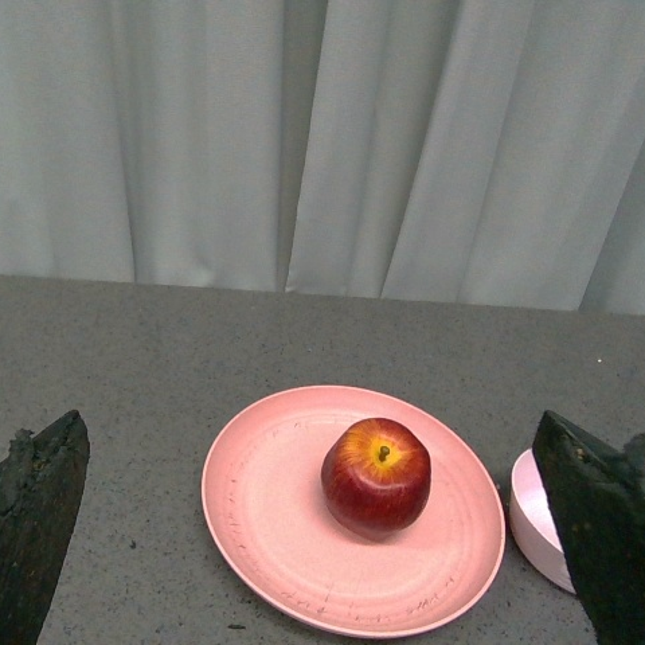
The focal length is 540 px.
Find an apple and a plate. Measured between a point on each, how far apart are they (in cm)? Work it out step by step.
Apple: at (374, 476), depth ≈ 36.5 cm
Plate: at (351, 585), depth ≈ 36.8 cm
Difference in the image plane ≈ 7.8 cm
Depth difference = 36.8 - 36.5 = 0.3 cm
Total distance = √(difference in the image plane² + depth difference²) = √(7.8² + 0.3²) = 7.8 cm
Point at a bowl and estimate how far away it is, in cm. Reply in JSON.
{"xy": [532, 527], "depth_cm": 36.9}
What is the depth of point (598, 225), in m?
0.651
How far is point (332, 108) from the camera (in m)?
0.572
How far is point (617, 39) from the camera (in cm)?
54.2
